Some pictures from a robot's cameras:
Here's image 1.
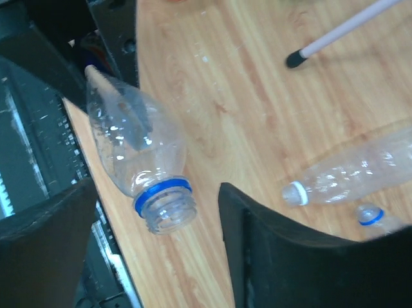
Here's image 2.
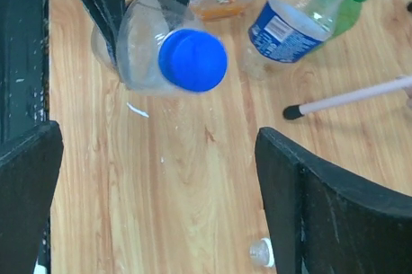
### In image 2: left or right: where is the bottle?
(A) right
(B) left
A

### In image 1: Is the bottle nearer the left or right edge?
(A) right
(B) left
A

